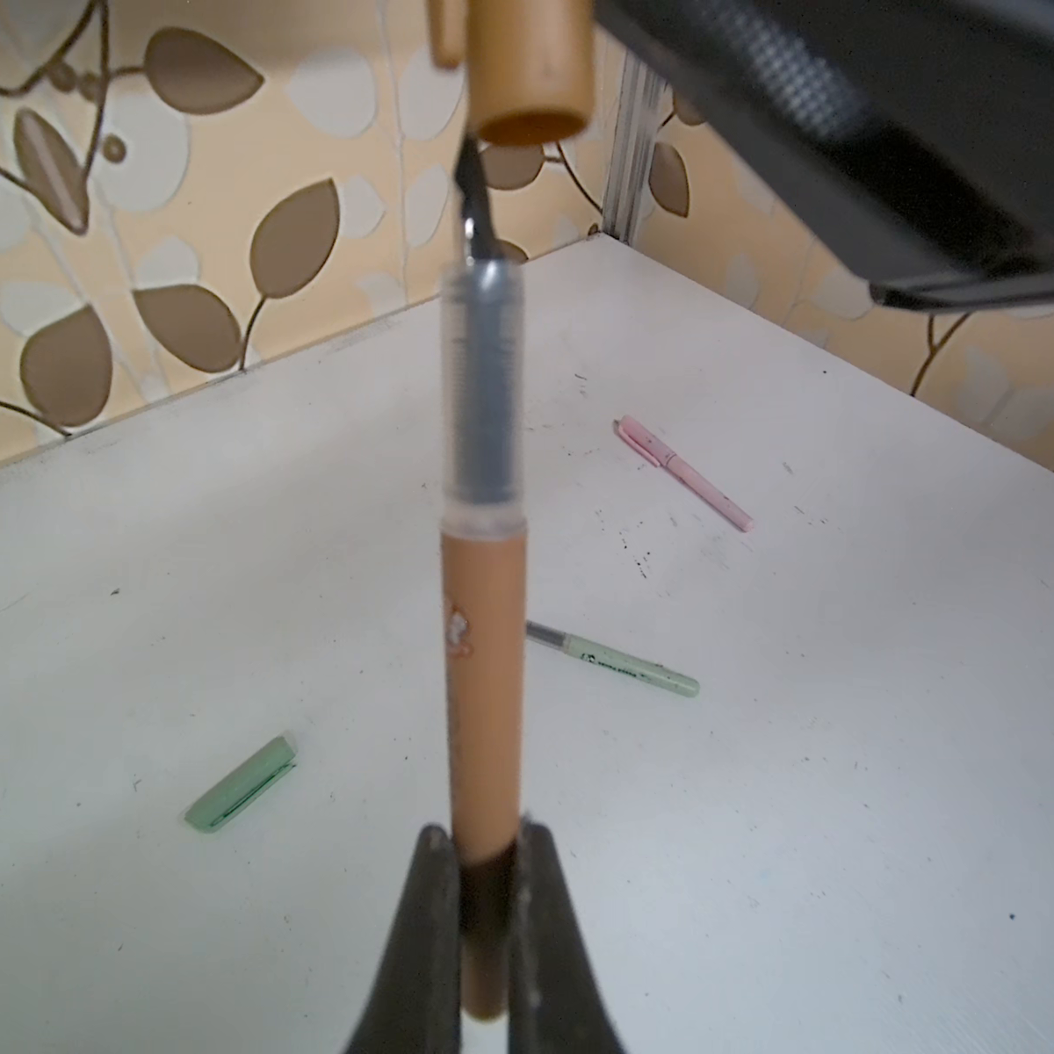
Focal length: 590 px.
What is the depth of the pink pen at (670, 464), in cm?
47.8
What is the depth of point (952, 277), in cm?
7.4
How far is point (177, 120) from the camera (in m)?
0.450
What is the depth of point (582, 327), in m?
0.611
